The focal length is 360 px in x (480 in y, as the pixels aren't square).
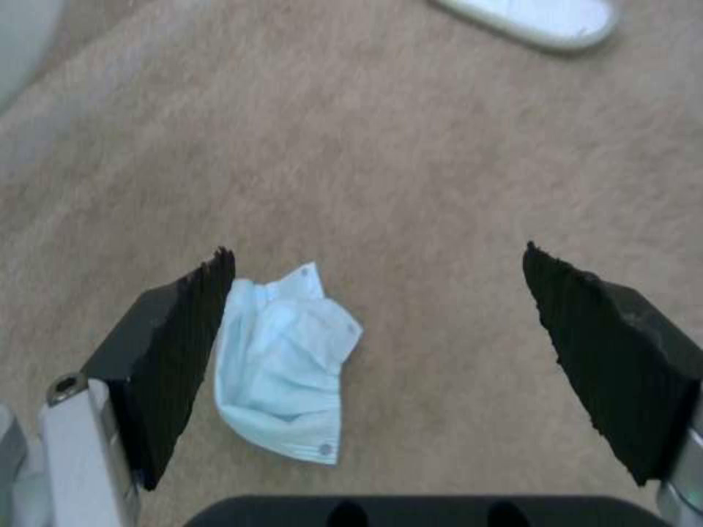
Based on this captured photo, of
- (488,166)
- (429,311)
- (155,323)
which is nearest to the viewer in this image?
(155,323)

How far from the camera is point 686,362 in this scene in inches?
2.93

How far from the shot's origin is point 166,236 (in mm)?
338

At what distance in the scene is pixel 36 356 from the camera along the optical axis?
0.970ft

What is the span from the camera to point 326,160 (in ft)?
1.161

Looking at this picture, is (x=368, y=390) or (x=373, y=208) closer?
(x=368, y=390)

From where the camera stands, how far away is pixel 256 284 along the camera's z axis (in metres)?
0.304

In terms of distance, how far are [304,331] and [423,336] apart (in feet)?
0.289

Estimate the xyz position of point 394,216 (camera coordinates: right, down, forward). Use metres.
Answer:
(0.036, -0.030, 0.316)

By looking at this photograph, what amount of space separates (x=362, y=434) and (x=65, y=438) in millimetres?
197

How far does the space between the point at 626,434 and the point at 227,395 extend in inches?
8.79

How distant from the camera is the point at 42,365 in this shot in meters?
0.291

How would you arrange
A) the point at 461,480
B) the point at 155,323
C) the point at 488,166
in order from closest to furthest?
1. the point at 155,323
2. the point at 461,480
3. the point at 488,166

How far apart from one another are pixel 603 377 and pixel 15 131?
600mm

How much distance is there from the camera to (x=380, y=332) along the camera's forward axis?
271 mm

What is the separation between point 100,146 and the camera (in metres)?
0.404

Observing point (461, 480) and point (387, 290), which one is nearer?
point (461, 480)

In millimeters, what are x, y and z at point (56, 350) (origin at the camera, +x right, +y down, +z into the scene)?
(-249, 57, 297)

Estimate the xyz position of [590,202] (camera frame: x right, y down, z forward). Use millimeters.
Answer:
(200, -37, 300)

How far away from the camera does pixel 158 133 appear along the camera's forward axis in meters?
0.403

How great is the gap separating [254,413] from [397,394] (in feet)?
0.319

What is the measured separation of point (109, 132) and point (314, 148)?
251 mm

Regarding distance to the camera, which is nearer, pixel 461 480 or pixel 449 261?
pixel 461 480
